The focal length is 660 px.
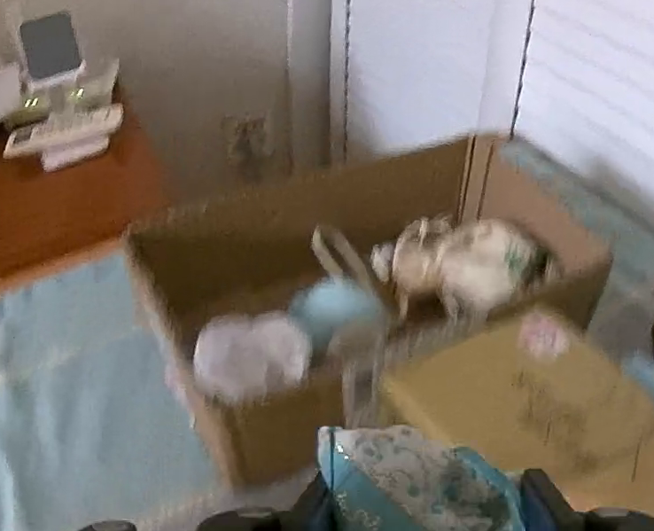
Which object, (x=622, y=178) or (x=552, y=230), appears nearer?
(x=552, y=230)

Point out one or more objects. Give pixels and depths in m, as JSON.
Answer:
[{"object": "blue patterned cloth pouch", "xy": [421, 529], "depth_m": 0.113}, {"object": "open cardboard box", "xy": [257, 432], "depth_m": 0.263}]

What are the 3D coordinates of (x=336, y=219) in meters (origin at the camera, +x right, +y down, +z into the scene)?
(0.005, -0.028, 0.396)

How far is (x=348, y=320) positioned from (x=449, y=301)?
0.07 m

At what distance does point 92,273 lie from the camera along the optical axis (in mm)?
422

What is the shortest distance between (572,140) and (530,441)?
0.36 metres

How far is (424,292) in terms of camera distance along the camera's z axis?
0.36 meters

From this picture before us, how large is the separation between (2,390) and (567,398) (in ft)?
1.00

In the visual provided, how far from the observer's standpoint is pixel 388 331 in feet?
1.09

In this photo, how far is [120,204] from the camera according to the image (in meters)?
0.60

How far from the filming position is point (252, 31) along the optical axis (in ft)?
3.12

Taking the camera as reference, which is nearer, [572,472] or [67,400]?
[572,472]

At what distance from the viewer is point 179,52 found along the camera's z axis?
923 mm

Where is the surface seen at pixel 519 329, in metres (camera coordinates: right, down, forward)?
(0.086, 0.028, 0.287)

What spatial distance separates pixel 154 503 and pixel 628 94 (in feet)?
1.40

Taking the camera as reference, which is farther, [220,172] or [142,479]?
[220,172]

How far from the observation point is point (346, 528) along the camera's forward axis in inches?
4.62

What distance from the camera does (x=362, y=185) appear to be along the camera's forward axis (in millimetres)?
393
